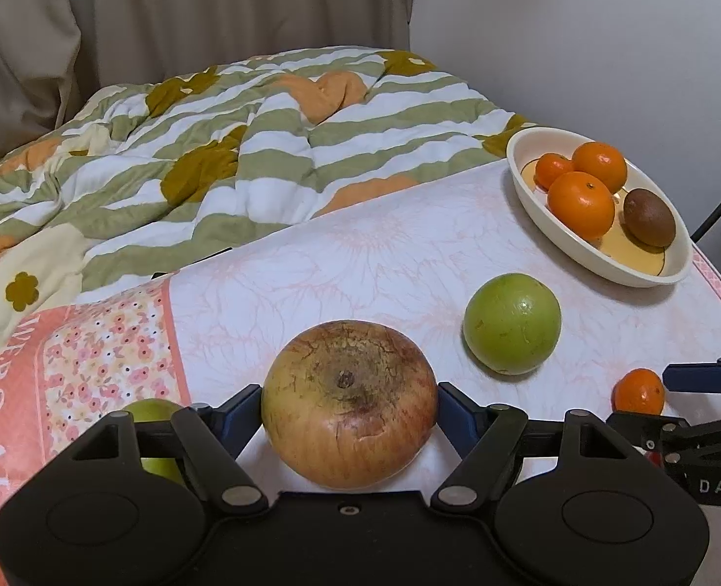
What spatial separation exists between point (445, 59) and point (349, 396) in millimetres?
1252

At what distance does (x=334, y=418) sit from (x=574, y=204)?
0.755 ft

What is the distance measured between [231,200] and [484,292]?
403mm

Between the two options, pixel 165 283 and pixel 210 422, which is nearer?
pixel 210 422

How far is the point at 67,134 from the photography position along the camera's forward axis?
671 mm

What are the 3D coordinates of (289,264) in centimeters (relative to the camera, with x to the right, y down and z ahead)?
(-4.6, -1.9, 23.8)

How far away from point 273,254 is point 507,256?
0.541 ft

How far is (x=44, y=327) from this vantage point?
222 mm

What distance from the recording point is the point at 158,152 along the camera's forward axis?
63.3cm

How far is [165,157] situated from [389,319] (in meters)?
0.646

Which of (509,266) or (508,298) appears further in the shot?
(509,266)

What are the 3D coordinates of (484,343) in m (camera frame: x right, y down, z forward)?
(0.063, 0.025, 0.179)

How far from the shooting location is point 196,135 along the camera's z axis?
0.649 meters

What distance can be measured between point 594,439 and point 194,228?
0.504 meters

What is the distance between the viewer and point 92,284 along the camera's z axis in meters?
0.444

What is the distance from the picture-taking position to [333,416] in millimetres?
116

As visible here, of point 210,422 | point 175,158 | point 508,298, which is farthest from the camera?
point 175,158

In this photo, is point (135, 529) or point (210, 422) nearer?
point (135, 529)

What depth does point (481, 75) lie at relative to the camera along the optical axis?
935 millimetres

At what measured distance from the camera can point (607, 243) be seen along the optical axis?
262 mm

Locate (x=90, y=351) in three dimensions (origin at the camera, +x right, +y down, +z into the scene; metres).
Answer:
(-0.177, 0.037, 0.191)

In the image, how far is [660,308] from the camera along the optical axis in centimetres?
23.1

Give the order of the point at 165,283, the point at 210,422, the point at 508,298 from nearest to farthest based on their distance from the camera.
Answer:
1. the point at 210,422
2. the point at 508,298
3. the point at 165,283
